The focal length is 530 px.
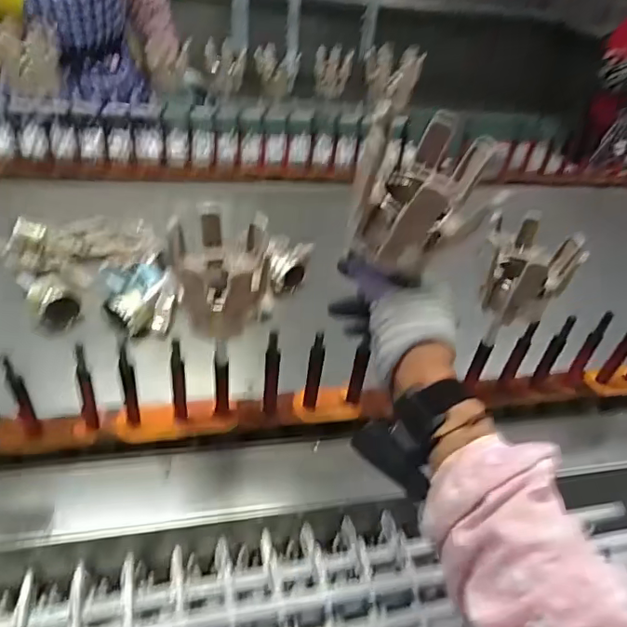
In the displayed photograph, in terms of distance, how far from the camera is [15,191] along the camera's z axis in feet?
3.48

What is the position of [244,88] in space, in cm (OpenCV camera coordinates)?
(-17.8, -57.6, 136.9)

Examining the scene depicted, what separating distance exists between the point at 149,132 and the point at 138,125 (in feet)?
0.08

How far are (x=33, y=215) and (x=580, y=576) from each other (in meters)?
1.12

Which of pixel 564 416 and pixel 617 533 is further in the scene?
pixel 564 416

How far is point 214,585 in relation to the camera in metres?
0.52

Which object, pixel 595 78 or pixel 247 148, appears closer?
pixel 247 148

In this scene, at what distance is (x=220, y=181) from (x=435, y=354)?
851 mm

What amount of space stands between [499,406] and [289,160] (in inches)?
27.61

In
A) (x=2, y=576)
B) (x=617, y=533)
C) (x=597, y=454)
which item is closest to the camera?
(x=2, y=576)

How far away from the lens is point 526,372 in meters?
0.69

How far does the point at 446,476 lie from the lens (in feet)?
1.19

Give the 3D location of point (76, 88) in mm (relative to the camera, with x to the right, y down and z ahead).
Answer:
(-583, -554, 1315)

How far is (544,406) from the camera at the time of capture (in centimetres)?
74.2

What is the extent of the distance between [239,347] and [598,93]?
160.0 cm

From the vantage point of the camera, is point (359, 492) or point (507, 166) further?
point (507, 166)

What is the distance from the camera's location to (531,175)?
4.102 feet

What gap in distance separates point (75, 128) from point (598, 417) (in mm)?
1038

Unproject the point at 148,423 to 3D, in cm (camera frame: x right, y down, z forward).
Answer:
(-18.9, 12.6, 61.2)

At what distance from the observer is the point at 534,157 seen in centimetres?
123.6

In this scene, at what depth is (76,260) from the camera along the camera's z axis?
34.17 inches

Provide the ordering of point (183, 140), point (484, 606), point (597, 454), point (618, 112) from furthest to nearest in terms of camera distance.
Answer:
point (618, 112), point (183, 140), point (597, 454), point (484, 606)

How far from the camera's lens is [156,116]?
1.04 meters
